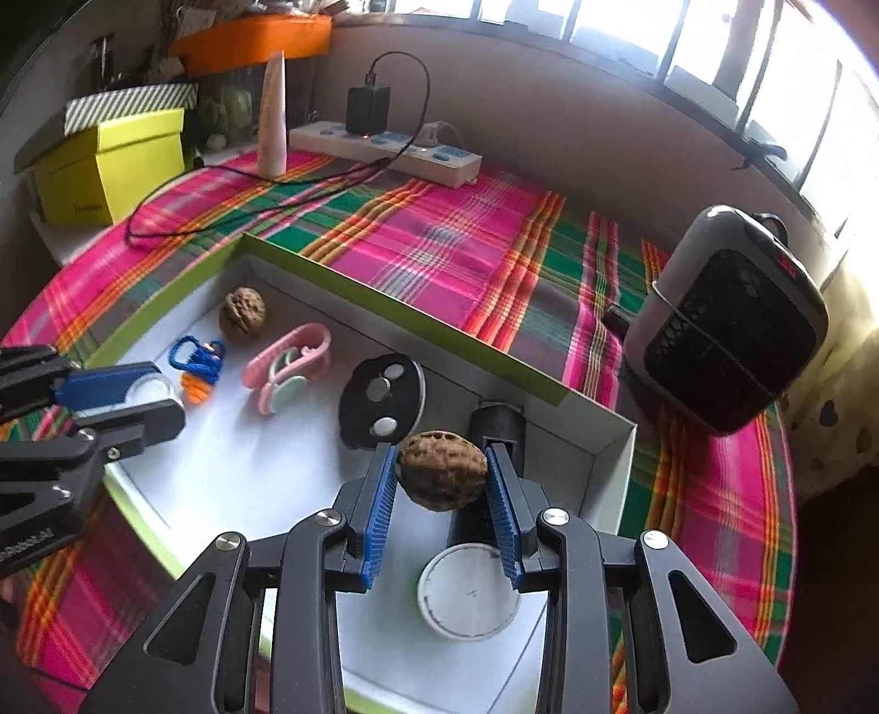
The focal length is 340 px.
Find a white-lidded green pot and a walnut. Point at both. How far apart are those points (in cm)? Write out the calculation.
White-lidded green pot: pixel (467, 595), depth ≈ 8.8 cm
Walnut: pixel (442, 477), depth ≈ 10.2 cm
Difference across the image ≈ 3.8 cm
Depth difference = 10.2 - 8.8 = 1.4 cm
Straight-line distance = √(difference across the image² + depth difference²) = √(3.8² + 1.4²) = 4.0 cm
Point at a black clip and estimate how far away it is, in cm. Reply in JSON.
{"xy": [497, 425], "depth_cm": 13.8}
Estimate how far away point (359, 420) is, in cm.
13.8
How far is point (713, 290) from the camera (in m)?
0.133
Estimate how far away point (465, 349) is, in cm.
15.4
